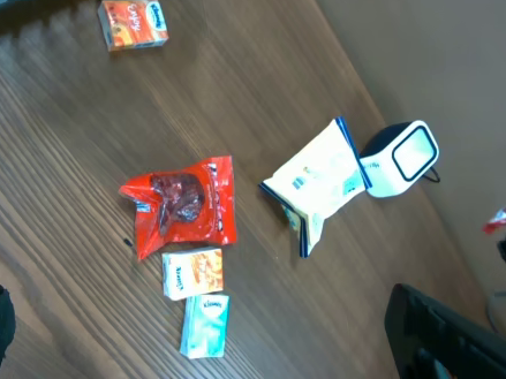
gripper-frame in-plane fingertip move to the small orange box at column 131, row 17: 8.0 centimetres to the left, 4.3 centimetres up
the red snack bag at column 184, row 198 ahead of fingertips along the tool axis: 29.9 centimetres
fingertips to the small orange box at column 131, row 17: 41.0 centimetres
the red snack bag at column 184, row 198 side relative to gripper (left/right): left
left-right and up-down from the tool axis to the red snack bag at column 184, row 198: 1.7 centimetres to the left, 14.2 centimetres down
